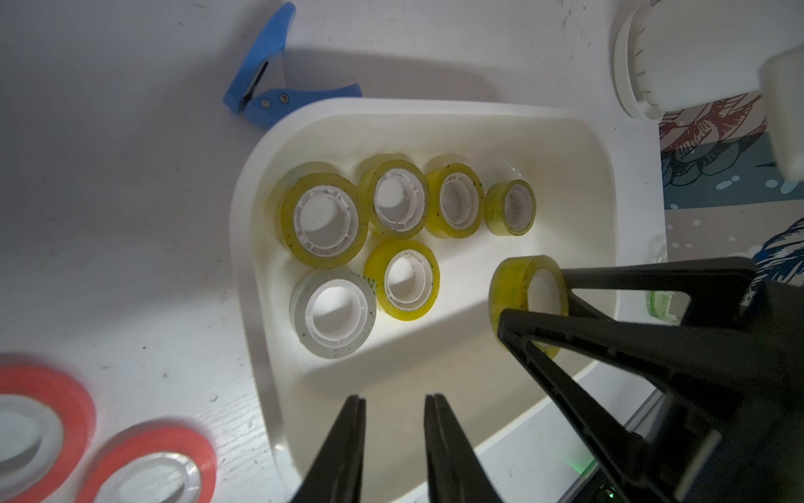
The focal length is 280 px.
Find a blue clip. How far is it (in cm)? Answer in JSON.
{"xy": [266, 107], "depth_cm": 13.4}
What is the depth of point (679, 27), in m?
0.267
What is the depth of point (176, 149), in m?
0.134
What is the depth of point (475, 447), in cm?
14.9
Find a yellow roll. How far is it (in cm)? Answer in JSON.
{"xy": [406, 299], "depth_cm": 18.0}
